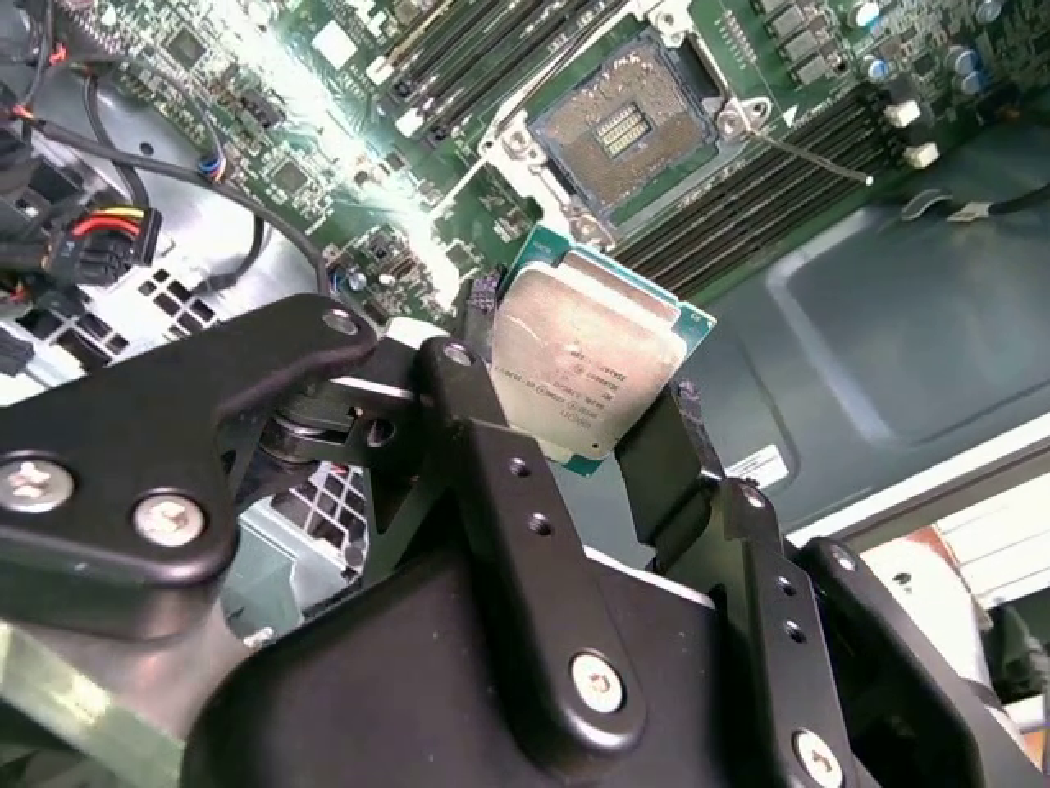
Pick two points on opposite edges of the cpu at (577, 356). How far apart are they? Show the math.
True span: about 4.3 cm
Edges: (494, 308), (653, 400)
Span in pixels = sqrt((653 - 494)^2 + (400 - 308)^2) = 184 px
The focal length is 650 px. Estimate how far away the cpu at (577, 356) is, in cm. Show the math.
Distance = focal length * true span / span in pixels = 650 * 4.3 / 184 = 15.2 cm
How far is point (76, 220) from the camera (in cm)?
22.6
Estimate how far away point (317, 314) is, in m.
0.105
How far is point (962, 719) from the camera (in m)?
0.087
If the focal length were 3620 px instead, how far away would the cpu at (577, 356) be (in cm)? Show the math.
Distance = focal length * true span / span in pixels = 3620 * 4.3 / 184 = 84.6 cm
